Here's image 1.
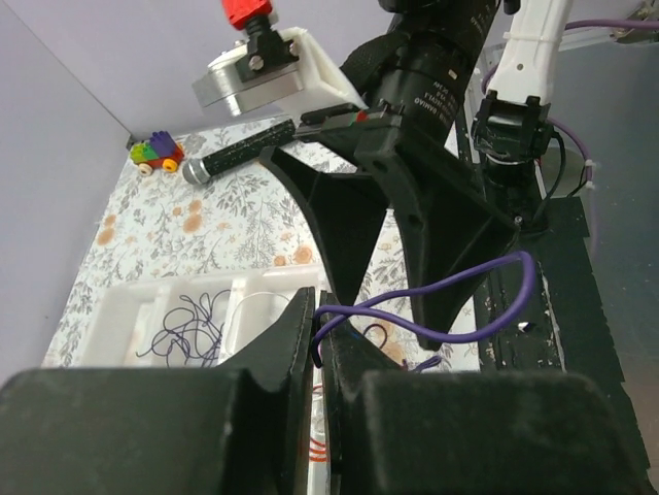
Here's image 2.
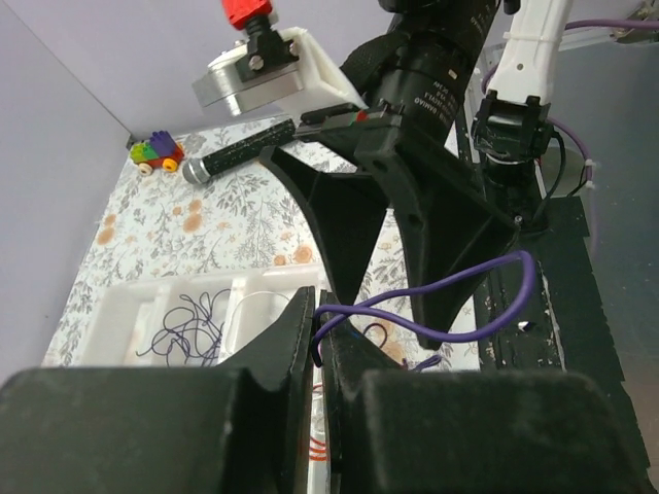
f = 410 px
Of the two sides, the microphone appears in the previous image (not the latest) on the left.
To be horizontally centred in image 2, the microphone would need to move right.
